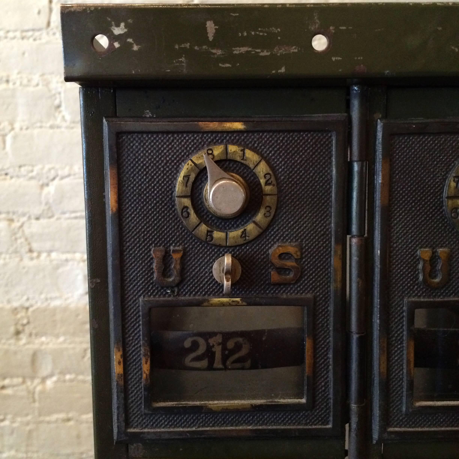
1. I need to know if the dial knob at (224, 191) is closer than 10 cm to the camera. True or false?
false
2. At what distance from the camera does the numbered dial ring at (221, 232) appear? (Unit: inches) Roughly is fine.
~11 in
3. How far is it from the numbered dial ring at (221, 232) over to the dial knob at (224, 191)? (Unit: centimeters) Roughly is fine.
~2 cm
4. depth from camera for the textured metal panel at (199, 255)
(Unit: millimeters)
~282 mm
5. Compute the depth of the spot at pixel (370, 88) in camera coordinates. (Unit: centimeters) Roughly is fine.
~28 cm
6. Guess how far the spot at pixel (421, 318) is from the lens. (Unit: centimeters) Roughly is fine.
~29 cm
